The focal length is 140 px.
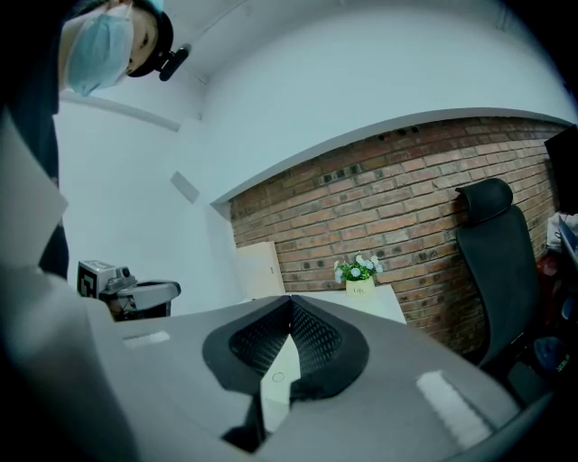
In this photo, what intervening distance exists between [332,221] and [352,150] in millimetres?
364

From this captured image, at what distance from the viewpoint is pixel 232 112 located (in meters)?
0.732

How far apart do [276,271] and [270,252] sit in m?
0.111

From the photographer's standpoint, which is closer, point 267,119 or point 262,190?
point 267,119

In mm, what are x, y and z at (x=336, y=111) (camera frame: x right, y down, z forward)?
(192, -504, 461)

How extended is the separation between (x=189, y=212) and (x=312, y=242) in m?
0.782

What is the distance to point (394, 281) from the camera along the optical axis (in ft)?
1.683

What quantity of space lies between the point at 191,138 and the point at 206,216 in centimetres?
63.9

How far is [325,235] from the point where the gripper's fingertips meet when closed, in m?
0.578

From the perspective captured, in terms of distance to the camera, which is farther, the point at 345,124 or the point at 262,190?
the point at 262,190

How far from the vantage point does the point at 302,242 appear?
28.02 inches

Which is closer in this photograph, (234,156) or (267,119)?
(267,119)

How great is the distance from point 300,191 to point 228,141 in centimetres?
58.3

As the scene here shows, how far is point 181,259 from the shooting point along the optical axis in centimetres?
65.7

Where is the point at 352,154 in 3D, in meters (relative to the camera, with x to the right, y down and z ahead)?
(0.295, -0.359, 0.578)

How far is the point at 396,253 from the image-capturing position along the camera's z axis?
1.673 feet

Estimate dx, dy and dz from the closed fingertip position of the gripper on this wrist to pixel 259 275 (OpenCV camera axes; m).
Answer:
(-0.168, 0.204, 0.619)

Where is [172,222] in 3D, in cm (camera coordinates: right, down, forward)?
(-71.3, -4.1, 66.6)

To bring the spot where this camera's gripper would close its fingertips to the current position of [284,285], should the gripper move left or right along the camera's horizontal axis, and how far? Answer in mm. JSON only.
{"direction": "left", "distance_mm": 35}

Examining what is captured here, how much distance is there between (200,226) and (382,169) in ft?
3.482

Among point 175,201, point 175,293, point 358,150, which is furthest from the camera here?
point 175,201

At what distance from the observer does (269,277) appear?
2.317 feet

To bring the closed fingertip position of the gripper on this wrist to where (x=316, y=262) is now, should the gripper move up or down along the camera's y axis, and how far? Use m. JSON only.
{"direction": "down", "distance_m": 0.115}

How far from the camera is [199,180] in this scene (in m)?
0.809

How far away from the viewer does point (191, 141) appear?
2.576 ft

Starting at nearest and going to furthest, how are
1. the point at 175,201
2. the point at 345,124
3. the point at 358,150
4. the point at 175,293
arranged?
the point at 175,293 → the point at 345,124 → the point at 358,150 → the point at 175,201

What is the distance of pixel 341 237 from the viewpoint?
24.50 inches
